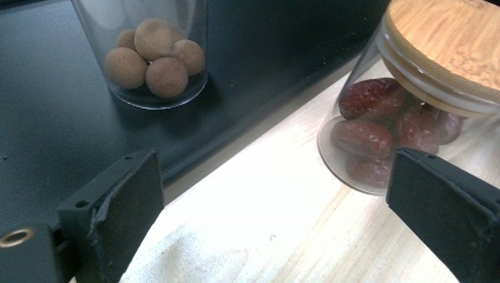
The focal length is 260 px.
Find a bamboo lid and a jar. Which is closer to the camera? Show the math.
Bamboo lid: pixel (443, 31), depth ≈ 9.4 cm
Jar: pixel (146, 33), depth ≈ 11.5 cm
Depths: 9.4 < 11.5
Answer: bamboo lid
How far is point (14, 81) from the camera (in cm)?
15.2
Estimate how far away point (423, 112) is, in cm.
10.2
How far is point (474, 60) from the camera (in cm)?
8.6
